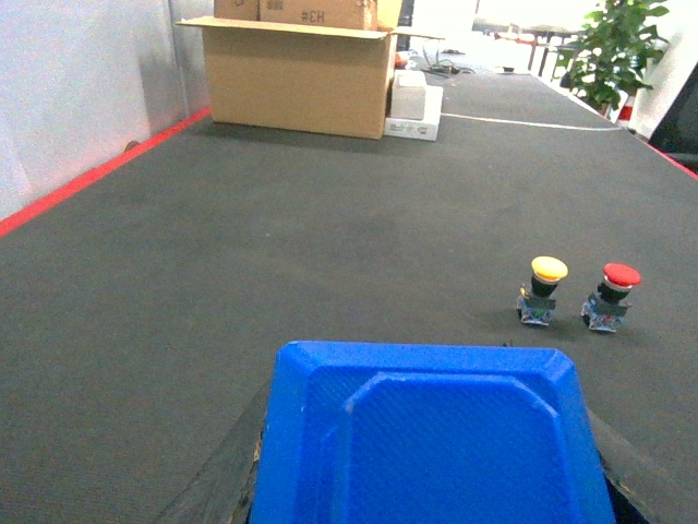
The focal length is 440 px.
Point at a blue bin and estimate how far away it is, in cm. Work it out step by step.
Pixel: (384, 433)
Endpoints: (265, 432), (590, 432)
Size in pixels = 590 - 265 = 325 px
Physical size ≈ 4.9 cm
Depth = focal length × physical size / size in pixels = 440 × 4.9 / 325 = 6.6 cm
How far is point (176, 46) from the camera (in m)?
1.11
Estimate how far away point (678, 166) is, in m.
1.13
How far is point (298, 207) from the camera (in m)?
0.78
